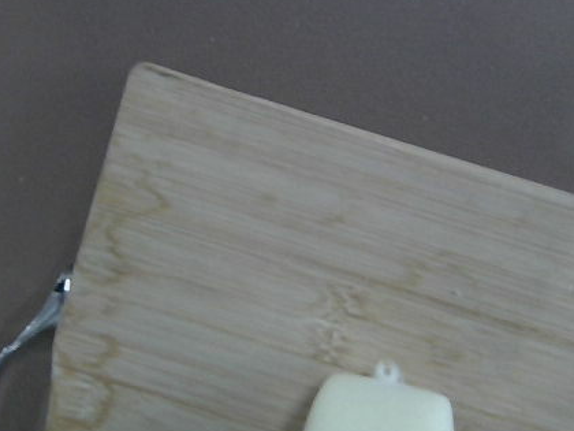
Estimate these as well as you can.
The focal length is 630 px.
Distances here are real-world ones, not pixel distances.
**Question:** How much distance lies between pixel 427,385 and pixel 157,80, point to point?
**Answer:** 11.0 centimetres

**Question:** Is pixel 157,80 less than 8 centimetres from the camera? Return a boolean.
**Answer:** false

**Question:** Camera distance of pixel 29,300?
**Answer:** 19.2 centimetres

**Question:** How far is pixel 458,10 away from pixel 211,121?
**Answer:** 8.0 centimetres

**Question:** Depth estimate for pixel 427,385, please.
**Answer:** 17.4 centimetres

